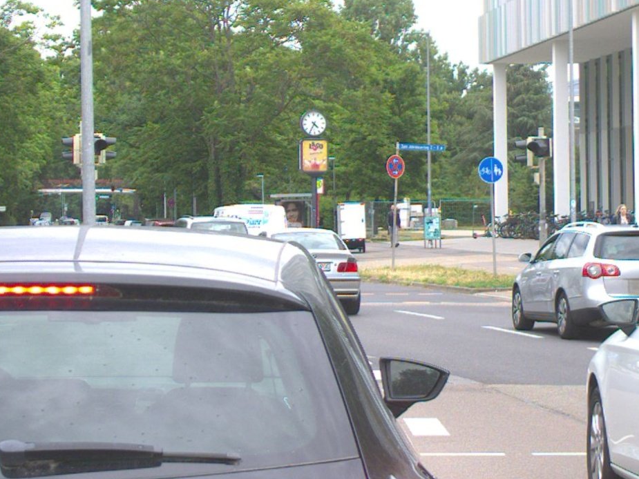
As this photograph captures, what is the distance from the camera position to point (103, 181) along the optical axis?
41967 millimetres

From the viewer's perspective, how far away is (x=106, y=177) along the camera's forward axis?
152ft

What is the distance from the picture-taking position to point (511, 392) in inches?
795

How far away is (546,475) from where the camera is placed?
13712mm

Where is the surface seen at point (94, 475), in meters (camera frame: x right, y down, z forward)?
(-0.39, 0.40, 4.06)

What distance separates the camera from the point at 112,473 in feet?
13.5

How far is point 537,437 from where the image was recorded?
53.1ft

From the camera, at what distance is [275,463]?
430 centimetres

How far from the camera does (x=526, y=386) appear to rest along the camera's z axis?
69.4ft

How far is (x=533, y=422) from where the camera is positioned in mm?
17352
